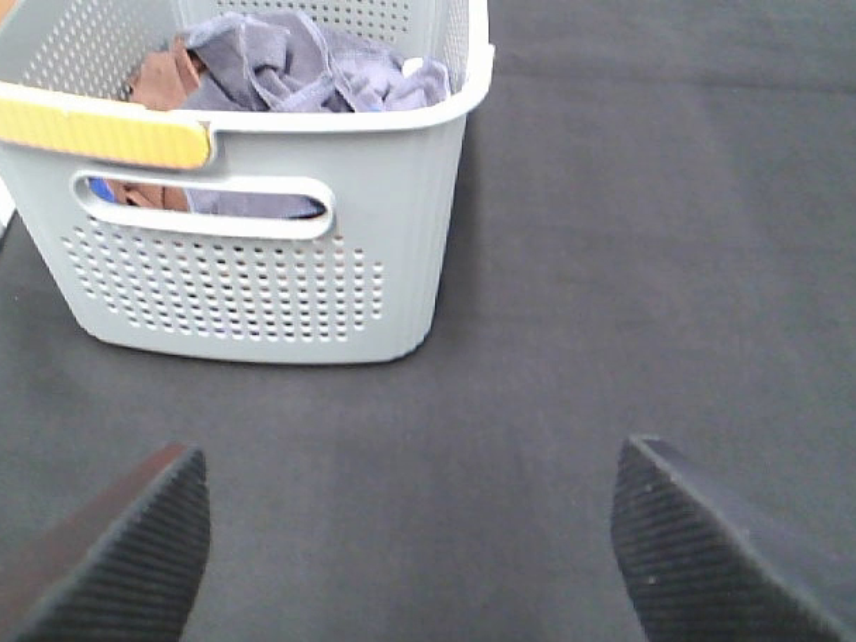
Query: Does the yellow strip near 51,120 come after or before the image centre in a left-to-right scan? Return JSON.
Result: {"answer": "before"}
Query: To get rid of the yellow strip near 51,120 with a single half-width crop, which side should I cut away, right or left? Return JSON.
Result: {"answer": "left"}
